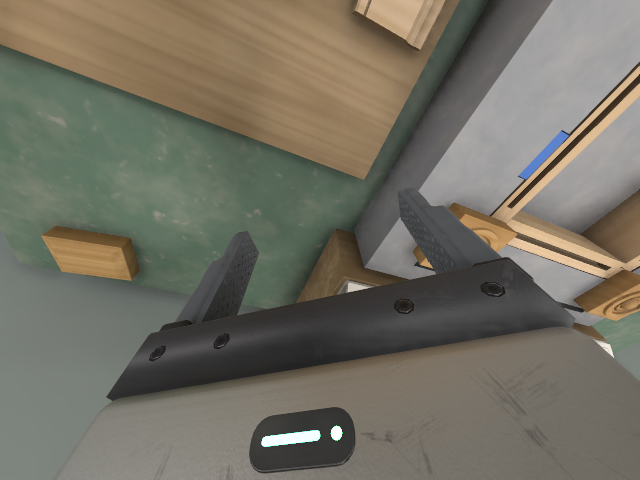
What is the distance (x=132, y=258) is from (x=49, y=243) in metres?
0.077

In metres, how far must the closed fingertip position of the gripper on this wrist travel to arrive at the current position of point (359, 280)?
0.102

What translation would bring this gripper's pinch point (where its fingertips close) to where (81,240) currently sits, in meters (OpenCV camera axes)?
(-0.279, 0.011, 0.114)

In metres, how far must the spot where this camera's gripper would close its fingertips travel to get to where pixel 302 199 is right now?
0.122

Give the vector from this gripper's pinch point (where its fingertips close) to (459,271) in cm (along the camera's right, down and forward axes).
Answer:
(3.5, 1.9, -9.1)

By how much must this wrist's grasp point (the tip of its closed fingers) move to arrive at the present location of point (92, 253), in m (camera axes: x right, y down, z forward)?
(-0.269, 0.026, 0.118)

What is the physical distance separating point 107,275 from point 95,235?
0.053 meters

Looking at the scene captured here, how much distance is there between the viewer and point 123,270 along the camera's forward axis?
295mm

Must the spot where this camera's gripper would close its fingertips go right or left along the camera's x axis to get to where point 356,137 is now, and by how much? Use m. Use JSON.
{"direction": "right", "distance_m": 0.032}

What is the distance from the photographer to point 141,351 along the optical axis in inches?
2.75

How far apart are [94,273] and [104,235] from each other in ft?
0.174

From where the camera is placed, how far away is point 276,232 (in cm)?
29.4

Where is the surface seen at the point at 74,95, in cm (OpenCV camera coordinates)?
(-20.9, -12.3, 19.5)

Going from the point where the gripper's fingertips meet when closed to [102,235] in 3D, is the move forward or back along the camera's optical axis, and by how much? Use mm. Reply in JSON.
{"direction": "forward", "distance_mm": 128}

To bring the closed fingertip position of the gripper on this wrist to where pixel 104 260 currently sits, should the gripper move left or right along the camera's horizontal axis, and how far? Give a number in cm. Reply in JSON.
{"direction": "left", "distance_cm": 26.2}

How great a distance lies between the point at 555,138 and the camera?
169 mm

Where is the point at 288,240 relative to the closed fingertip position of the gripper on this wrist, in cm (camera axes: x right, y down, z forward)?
(-4.3, 1.1, 15.0)

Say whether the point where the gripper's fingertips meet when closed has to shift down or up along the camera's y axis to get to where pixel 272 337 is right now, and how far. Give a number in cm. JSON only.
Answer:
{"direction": "down", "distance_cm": 3.6}

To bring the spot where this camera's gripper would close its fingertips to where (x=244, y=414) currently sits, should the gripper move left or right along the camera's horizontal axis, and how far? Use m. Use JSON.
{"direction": "left", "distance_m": 0.017}

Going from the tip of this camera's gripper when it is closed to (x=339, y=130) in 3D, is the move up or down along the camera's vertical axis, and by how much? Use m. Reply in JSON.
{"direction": "up", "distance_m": 0.090}
